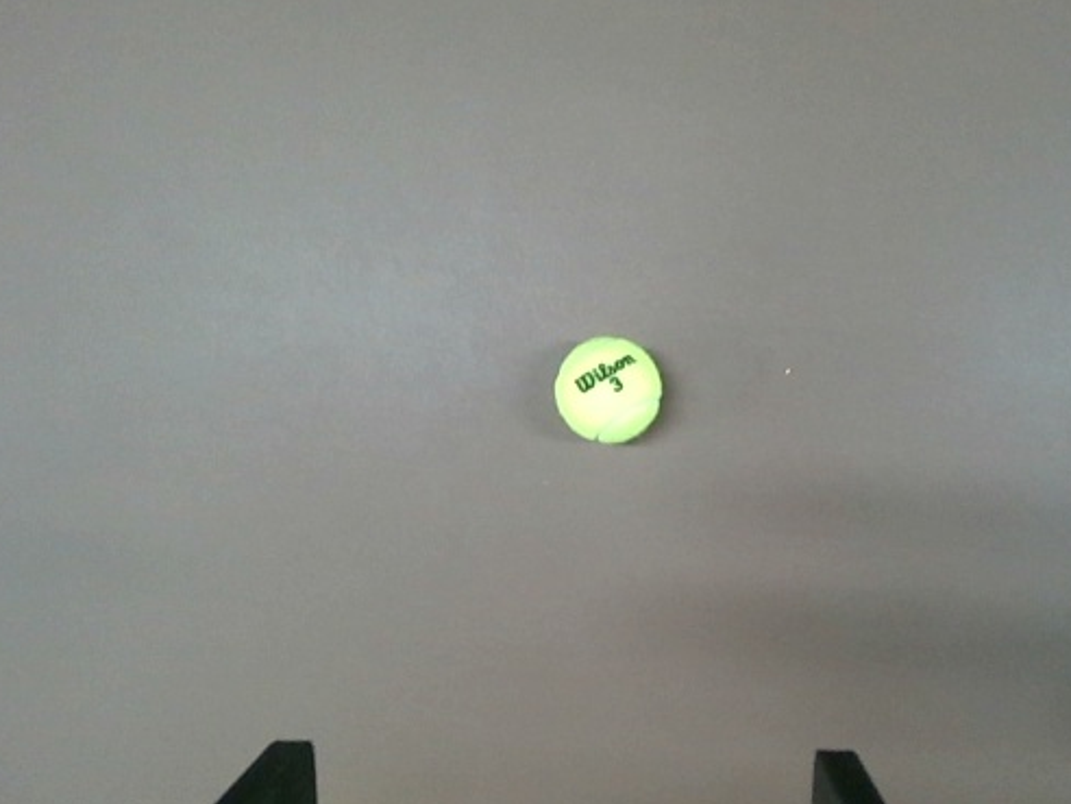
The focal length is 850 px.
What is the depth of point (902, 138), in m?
0.56
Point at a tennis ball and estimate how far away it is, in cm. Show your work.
Location: (608, 386)
Opposite edges: (608, 336), (608, 443)
Apparent size = 443 - 336 = 107 px
True size ≈ 6.7 cm
Depth = focal length · true size / apparent size = 850 · 6.7 / 107 = 53.2 cm
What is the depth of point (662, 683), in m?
0.60
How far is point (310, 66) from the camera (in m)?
0.57
